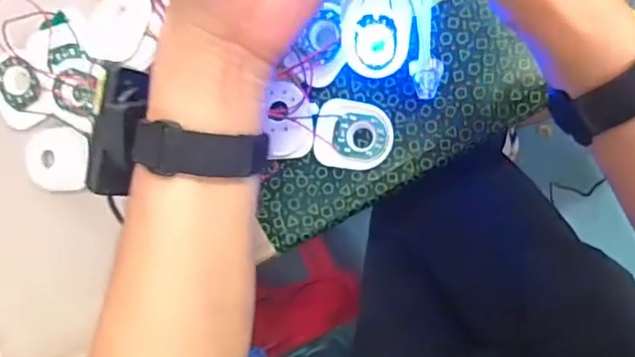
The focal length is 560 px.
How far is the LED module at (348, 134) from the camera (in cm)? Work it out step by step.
Edges: (313, 136), (394, 135)
Actual size: about 5.9 cm
Size in pixels = sqrt((394 - 313)^2 + (136 - 135)^2) = 81 px
Depth = focal length * actual size / size in pixels = 560 * 5.9 / 81 = 40.8 cm
